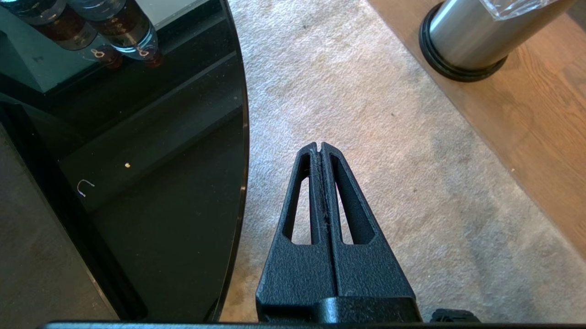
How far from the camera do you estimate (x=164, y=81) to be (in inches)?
10.68

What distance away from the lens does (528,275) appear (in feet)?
2.216

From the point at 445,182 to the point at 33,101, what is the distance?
2.457 feet

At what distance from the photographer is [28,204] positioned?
24.2 centimetres

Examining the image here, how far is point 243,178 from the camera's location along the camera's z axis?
10.01 inches

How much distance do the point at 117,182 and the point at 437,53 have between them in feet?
2.558

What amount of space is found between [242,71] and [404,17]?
706 mm

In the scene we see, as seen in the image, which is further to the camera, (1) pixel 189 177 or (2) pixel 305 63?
(2) pixel 305 63

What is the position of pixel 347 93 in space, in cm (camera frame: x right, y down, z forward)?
(13.8, -19.2, 74.5)

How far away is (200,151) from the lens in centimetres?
25.8

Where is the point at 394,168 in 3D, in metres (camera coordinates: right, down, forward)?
(0.245, -0.006, 0.714)

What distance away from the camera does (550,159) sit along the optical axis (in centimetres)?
73.0

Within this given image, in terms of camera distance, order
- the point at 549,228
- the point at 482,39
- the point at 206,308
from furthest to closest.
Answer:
the point at 549,228 → the point at 482,39 → the point at 206,308

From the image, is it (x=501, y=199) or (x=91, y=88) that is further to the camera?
(x=501, y=199)

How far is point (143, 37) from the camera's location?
0.281 metres

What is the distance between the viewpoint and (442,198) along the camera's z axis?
0.703 metres

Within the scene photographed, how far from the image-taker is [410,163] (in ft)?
2.351

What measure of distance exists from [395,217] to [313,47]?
1.543ft

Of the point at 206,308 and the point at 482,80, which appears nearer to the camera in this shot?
the point at 206,308

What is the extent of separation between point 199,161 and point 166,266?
0.294ft

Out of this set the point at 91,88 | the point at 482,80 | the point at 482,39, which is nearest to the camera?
the point at 91,88

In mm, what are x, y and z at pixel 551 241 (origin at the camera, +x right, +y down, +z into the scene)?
(605, 163, 691)

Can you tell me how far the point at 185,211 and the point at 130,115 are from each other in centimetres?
10.1
